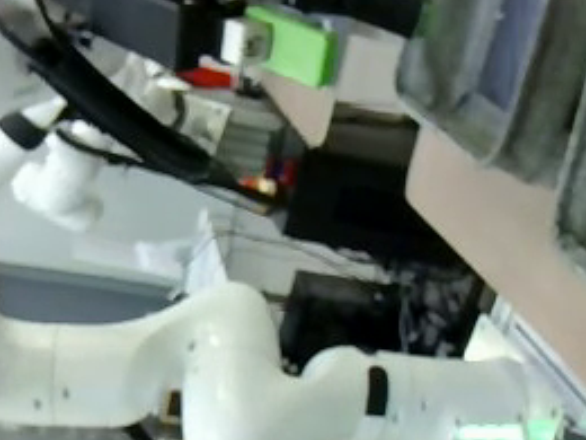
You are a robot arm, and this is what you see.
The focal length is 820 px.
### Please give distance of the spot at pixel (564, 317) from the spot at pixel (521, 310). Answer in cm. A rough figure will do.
Around 7 centimetres.

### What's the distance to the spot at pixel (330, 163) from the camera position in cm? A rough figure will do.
Around 199 centimetres.

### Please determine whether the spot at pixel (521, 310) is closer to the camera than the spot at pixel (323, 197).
Yes.

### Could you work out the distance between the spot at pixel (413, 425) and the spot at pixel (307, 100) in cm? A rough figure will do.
Around 134 centimetres.

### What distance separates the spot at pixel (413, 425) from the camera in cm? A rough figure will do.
Around 90 centimetres.

